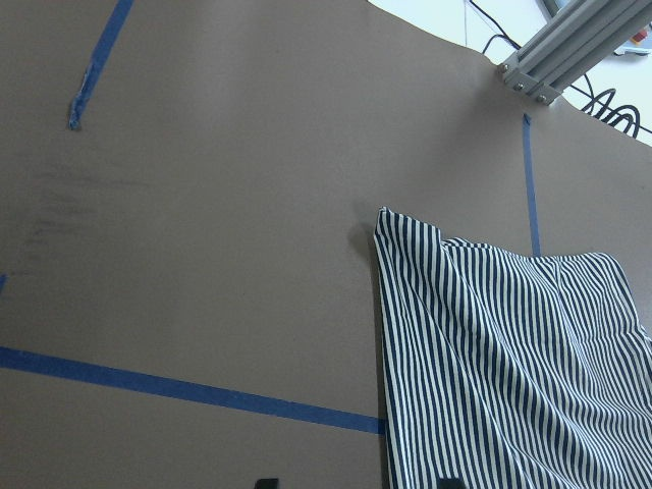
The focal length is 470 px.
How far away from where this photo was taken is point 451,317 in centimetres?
36.7

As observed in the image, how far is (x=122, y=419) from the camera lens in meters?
0.26

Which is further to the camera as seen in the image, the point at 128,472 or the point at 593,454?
the point at 593,454

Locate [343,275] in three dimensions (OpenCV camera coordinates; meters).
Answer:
(0.013, 0.021, 0.349)

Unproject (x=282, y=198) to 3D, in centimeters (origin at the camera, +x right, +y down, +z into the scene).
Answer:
(-3.3, -3.7, 35.2)

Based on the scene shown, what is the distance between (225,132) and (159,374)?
0.586 feet

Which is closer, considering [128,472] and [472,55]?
[128,472]

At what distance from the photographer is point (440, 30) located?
2.312ft

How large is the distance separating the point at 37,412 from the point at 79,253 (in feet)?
0.29

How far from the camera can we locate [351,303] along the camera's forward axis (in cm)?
34.3

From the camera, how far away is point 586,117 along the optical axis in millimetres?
573

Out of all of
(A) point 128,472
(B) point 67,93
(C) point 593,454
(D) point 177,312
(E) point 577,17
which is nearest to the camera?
(A) point 128,472

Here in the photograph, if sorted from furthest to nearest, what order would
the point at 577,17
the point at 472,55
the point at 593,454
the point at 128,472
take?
1. the point at 472,55
2. the point at 577,17
3. the point at 593,454
4. the point at 128,472

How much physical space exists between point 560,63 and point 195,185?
15.59 inches

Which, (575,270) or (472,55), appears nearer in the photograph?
(575,270)

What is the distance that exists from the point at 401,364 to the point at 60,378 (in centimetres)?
21.3

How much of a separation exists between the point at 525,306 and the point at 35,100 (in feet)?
1.30

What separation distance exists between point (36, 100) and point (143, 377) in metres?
0.19

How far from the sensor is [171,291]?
0.29m

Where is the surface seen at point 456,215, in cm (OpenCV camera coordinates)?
(11.6, -2.8, 42.1)

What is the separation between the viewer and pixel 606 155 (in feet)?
1.84

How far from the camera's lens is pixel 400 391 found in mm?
327

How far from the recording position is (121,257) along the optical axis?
0.946ft
